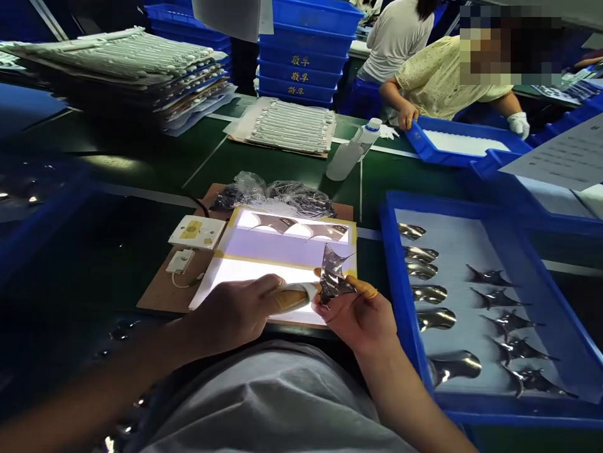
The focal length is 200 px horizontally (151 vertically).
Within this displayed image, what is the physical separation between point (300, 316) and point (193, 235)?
289 millimetres

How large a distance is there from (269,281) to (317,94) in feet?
3.79

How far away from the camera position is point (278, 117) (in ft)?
2.65

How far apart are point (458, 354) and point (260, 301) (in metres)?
0.45

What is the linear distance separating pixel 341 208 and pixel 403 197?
16.2 cm

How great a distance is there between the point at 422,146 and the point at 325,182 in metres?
0.49

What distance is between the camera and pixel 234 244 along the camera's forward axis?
0.41m

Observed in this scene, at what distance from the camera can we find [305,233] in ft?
1.50

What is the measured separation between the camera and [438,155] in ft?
2.50

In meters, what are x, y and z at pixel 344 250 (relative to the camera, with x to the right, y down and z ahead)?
(0.095, 0.070, 0.446)

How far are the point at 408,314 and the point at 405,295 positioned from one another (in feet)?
0.14

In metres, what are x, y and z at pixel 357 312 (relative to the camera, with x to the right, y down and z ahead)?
(0.079, 0.163, 0.290)

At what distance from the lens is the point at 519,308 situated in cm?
48.6

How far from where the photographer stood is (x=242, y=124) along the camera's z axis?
0.74 metres

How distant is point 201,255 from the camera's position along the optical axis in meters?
0.42

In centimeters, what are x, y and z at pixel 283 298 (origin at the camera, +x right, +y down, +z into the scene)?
(-2.0, 10.8, 22.7)

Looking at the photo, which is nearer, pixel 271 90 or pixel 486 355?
pixel 486 355

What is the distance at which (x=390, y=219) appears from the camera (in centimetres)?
50.0

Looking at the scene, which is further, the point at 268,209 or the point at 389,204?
the point at 389,204

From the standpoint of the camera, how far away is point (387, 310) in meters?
0.28
